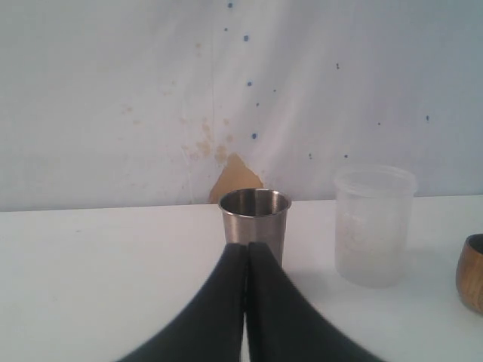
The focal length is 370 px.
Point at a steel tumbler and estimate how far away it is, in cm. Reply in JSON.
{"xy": [256, 219], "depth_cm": 40.1}
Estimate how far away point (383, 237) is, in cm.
44.8
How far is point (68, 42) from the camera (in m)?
0.648
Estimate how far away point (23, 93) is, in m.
0.672
